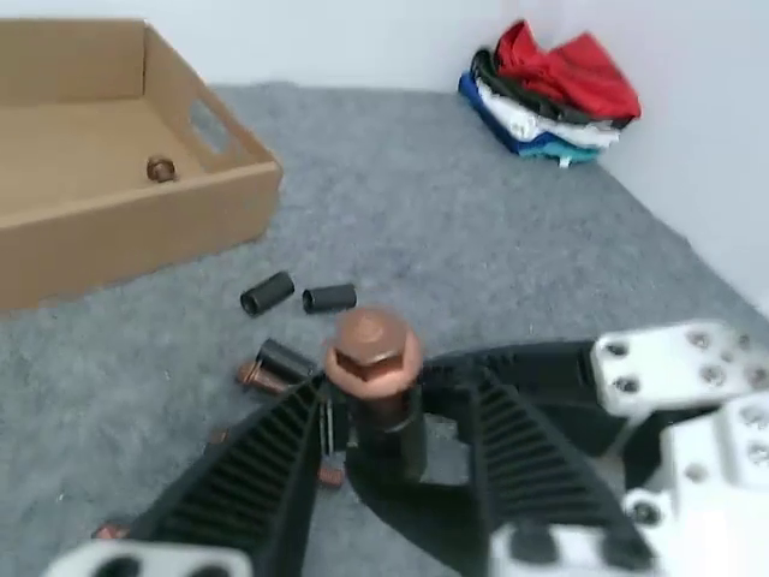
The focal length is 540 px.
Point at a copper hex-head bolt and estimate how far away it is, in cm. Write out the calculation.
Location: (375, 351)
Edge pixels: (335, 339), (418, 371)
Size in the image = √((418 - 335)² + (371 - 339)²) = 89 px
Actual size ≈ 1.9 cm
Distance = focal length × actual size / size in the image = 540 × 1.9 / 89 = 11.5 cm
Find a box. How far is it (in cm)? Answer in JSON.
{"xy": [100, 96], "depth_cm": 43.7}
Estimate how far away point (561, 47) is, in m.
0.731
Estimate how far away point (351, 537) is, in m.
0.286
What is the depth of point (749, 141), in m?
0.590
